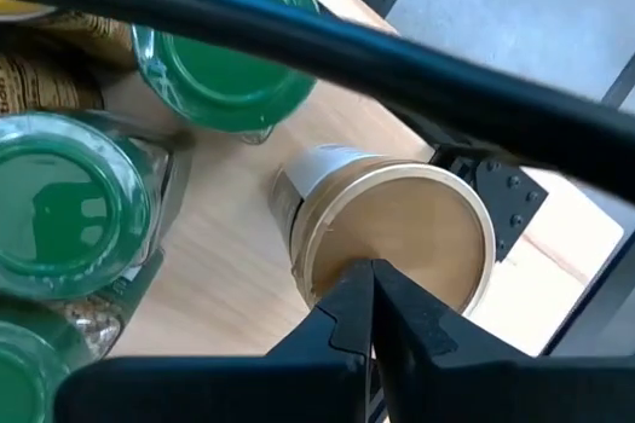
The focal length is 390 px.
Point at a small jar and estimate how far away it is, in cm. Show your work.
Position in the image: (63, 183)
Endpoints: (64, 115), (64, 297)
Size in the image = 297 − 115 = 182 px
Actual size ≈ 4.3 cm
Depth = focal length × actual size / size in the image = 390 × 4.3 / 182 = 9.2 cm
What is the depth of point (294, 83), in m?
0.092
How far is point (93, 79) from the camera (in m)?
0.174
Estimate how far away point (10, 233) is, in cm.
8.8
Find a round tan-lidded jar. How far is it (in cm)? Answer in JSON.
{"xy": [367, 206], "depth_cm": 10.7}
